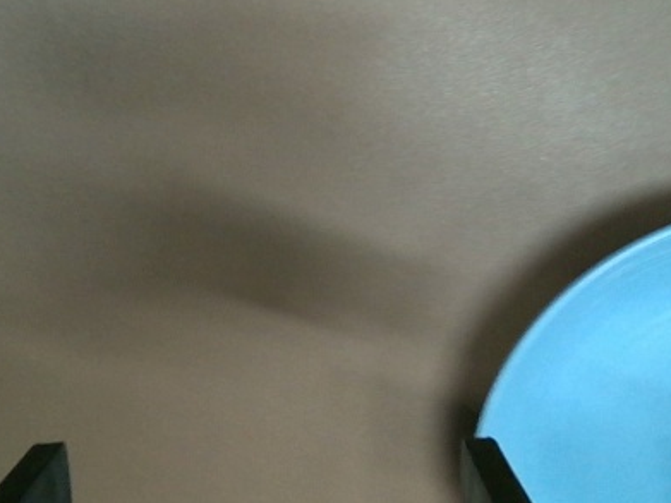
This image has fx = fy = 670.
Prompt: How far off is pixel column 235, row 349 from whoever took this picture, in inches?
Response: Approximately 9.9 inches.

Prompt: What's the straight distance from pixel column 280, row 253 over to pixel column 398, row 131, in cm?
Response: ~6.0 centimeters

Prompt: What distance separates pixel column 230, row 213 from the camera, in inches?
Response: 9.3 inches from the camera.

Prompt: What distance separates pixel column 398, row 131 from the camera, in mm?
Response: Around 227 millimeters.

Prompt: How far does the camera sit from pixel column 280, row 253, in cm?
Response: That's 24.0 centimeters.

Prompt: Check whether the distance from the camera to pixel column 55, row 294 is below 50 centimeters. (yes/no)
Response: Yes

